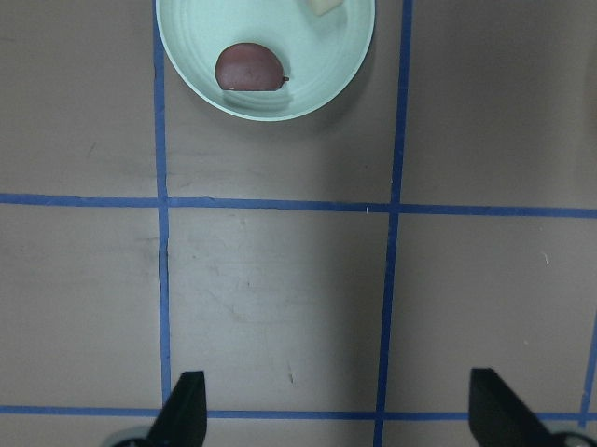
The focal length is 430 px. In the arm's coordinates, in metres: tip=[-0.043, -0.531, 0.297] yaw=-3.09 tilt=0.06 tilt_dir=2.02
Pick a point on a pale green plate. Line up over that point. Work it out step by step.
Pale green plate: at (320, 50)
Where the gripper would land: (306, 234)
Error right in the picture ~ 0.016 m
Error up in the picture ~ 0.185 m
Picture right, in the arm's axes = (cos(yaw), sin(yaw)) = (cos(-3.09), sin(-3.09)) = (-0.999, -0.052)
Picture up, in the arm's axes = (-sin(yaw), cos(yaw)) = (0.052, -0.999)
Move = error right * picture right + error up * picture up = 0.016 * (-0.999, -0.052) + 0.185 * (0.052, -0.999) = (-0.006, -0.186) m
New position = tip + move = (-0.043, -0.531) + (-0.006, -0.186) = (-0.049, -0.717) m
Distance to move = sqrt((-0.006)**2 + (-0.186)**2) = 0.186 m
Lined up before the move (within 0.02 m)? 0.186 >= 0.02, so no
